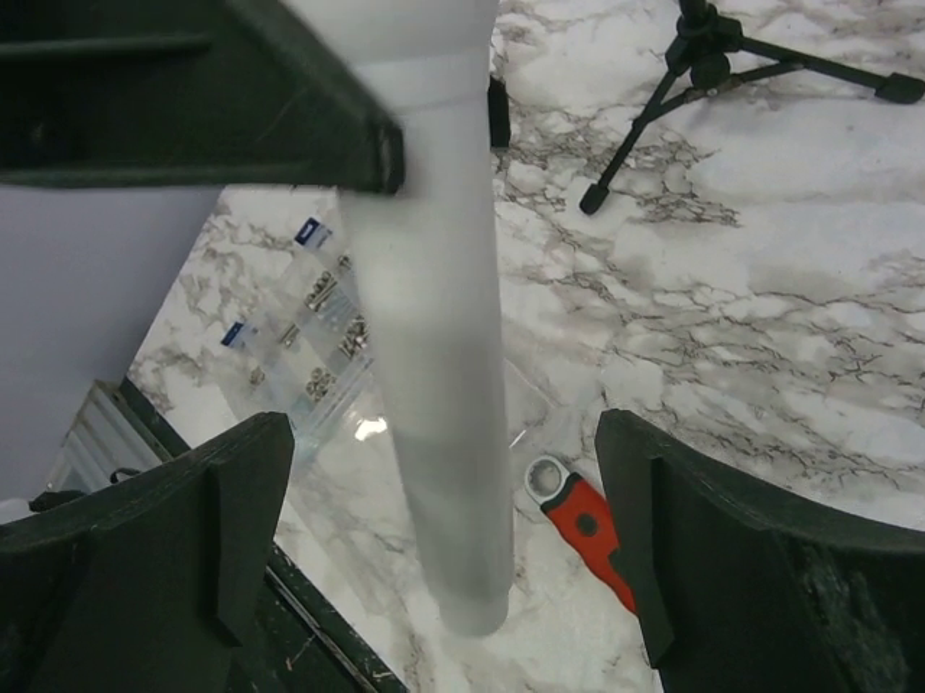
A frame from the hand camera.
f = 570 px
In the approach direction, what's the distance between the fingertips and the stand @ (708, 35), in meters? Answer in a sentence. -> The axial distance from the jaws to the stand @ (708, 35) is 0.264 m.
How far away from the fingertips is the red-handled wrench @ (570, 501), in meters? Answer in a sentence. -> Measured at the fingertips, my distance to the red-handled wrench @ (570, 501) is 0.224 m.
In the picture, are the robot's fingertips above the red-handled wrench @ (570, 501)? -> Yes.
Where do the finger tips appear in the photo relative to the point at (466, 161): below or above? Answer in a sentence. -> In the photo, the finger tips are below the point at (466, 161).
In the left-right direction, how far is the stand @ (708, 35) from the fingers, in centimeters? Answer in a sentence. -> In the left-right direction, the stand @ (708, 35) is displaced from the claw by 14.8 cm right.
